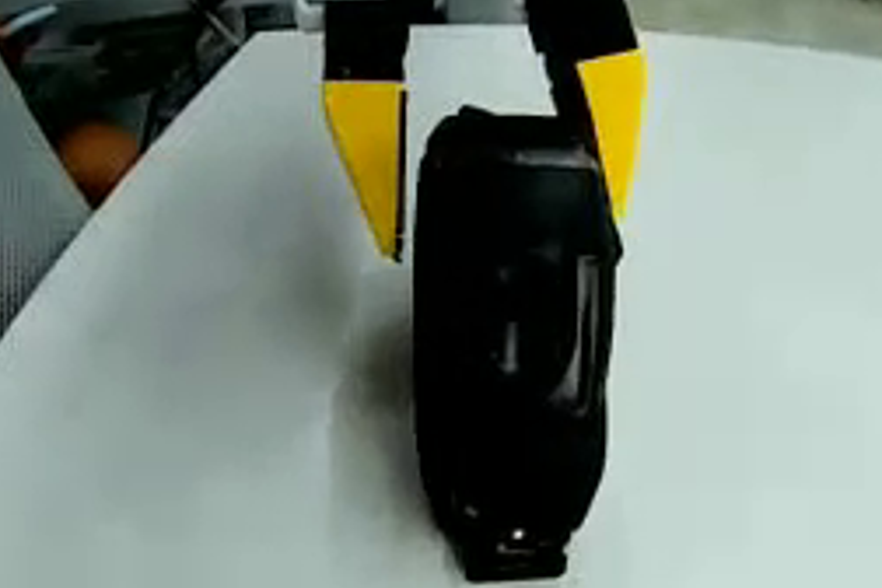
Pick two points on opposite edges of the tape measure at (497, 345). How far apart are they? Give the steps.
True size ≈ 4.5 cm
Endpoints: (413, 341), (609, 352)
Apparent size = √((609 - 413)² + (352 - 341)²) = 196 px
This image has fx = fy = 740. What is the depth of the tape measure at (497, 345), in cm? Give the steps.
Distance from the camera = focal length × true size / apparent size = 740 × 4.5 / 196 = 17.0 cm
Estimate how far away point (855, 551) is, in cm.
17.4
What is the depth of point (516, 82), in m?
0.465
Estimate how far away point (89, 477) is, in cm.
17.7
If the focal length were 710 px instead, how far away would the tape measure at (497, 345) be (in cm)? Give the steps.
Distance from the camera = focal length × true size / apparent size = 710 × 4.5 / 196 = 16.3 cm
